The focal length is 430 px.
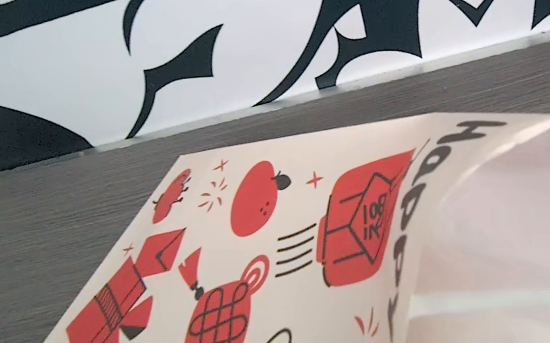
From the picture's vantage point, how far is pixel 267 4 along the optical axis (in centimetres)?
41.1

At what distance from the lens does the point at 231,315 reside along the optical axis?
187 mm

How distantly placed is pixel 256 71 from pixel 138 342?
30.3 cm

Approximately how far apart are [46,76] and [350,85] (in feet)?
0.964

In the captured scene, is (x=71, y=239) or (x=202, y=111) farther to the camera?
(x=202, y=111)

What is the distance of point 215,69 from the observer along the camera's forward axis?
467mm

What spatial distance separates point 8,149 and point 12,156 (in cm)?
1.1

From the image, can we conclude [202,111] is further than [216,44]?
Yes

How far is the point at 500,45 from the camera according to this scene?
0.416 metres

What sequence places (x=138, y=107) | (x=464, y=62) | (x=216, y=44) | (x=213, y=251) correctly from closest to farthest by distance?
1. (x=213, y=251)
2. (x=464, y=62)
3. (x=216, y=44)
4. (x=138, y=107)

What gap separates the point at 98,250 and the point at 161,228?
0.644ft

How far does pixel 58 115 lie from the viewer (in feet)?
1.703

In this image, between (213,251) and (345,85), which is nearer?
(213,251)

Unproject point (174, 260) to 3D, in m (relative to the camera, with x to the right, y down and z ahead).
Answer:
(-0.047, 0.042, 0.239)

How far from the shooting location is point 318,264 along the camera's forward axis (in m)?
0.168

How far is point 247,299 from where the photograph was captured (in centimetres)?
18.6

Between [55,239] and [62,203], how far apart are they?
0.037m

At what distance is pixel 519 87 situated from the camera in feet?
1.195

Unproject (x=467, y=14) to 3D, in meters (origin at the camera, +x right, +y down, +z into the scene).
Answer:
(0.196, -0.150, 0.403)

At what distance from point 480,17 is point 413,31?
0.071 m

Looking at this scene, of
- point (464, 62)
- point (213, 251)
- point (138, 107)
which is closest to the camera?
point (213, 251)

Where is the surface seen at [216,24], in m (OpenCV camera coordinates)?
(-0.049, -0.130, 0.429)

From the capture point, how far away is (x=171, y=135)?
481 millimetres
